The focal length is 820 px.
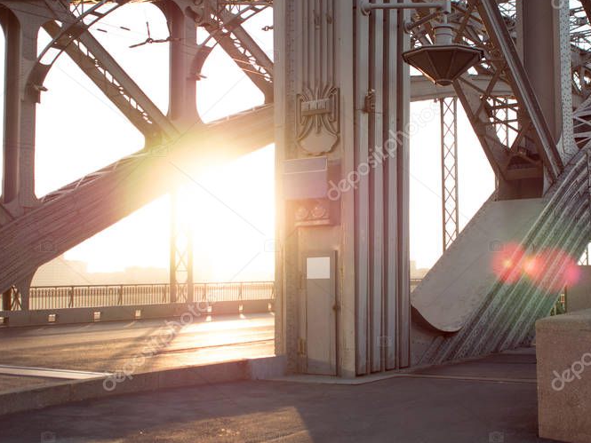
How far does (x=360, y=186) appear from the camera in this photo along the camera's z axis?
1145 centimetres

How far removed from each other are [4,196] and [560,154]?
56.6 feet

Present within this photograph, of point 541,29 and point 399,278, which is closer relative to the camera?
point 399,278

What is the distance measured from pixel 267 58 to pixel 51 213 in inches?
443

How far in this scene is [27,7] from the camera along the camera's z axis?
2707 centimetres

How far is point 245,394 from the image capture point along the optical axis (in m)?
10.1

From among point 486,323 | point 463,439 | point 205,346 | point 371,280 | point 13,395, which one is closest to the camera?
point 463,439

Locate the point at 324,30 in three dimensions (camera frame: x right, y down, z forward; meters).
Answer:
(0.42, -2.75, 11.72)

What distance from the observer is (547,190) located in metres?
15.8

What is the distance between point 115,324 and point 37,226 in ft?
13.1

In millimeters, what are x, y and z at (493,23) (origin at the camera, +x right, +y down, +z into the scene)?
(3368, -3369, 13714)

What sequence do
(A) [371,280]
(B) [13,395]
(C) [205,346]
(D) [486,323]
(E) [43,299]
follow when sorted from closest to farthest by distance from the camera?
(B) [13,395]
(A) [371,280]
(D) [486,323]
(C) [205,346]
(E) [43,299]

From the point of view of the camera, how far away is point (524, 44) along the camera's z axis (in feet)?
56.2

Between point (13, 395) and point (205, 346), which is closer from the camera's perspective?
point (13, 395)

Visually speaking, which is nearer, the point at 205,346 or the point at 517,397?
the point at 517,397

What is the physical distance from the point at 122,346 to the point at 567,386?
460 inches

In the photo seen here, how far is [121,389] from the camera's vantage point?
10.1 meters

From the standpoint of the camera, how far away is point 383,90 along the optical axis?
1204 cm

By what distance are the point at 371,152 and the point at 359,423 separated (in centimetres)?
474

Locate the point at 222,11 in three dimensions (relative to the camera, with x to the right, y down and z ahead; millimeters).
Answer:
(-2745, -7951, 30921)

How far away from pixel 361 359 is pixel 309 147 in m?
3.08

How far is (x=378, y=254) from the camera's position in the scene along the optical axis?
11684mm

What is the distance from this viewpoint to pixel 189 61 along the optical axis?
103ft
